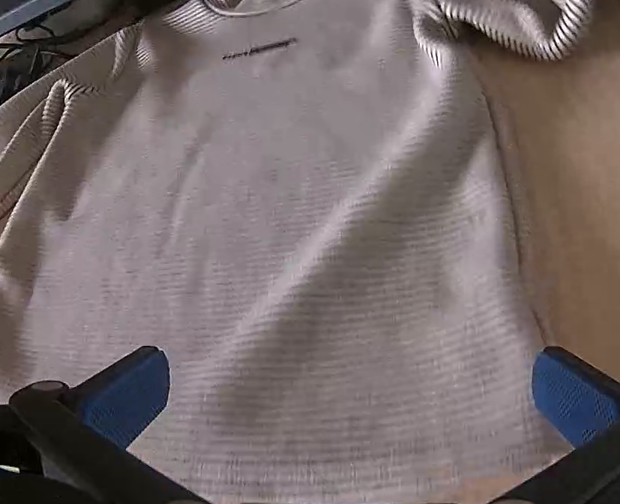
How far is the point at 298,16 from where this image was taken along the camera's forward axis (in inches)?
15.14

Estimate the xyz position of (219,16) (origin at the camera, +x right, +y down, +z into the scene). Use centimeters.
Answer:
(-7.4, -18.5, 41.7)

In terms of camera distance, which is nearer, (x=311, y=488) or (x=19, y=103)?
(x=311, y=488)

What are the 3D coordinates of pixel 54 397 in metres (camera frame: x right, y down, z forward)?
(-0.046, 0.027, 0.093)

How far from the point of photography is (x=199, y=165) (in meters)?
0.313

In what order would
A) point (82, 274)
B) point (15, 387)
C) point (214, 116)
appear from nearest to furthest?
1. point (15, 387)
2. point (82, 274)
3. point (214, 116)

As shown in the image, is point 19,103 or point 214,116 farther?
point 19,103

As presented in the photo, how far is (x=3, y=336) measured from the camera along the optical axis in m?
0.280

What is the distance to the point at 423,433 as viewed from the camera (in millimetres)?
176

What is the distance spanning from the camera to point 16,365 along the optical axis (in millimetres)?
265

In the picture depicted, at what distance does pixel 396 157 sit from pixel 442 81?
5.1 centimetres

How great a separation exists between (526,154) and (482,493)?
15.4cm

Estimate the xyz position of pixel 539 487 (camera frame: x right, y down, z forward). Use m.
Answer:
(0.028, 0.030, 0.062)

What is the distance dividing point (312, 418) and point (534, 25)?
0.221 m

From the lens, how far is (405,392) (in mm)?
188

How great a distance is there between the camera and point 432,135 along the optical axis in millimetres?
247

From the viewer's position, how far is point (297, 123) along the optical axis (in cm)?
30.5

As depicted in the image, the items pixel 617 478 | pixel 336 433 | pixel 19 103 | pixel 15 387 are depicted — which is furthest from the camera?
pixel 19 103

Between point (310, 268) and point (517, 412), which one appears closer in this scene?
point (517, 412)

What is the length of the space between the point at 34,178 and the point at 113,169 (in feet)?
0.214

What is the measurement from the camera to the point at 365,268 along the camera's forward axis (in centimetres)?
22.6

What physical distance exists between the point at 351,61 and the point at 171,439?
0.235m

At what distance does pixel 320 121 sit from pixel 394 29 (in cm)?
8.4
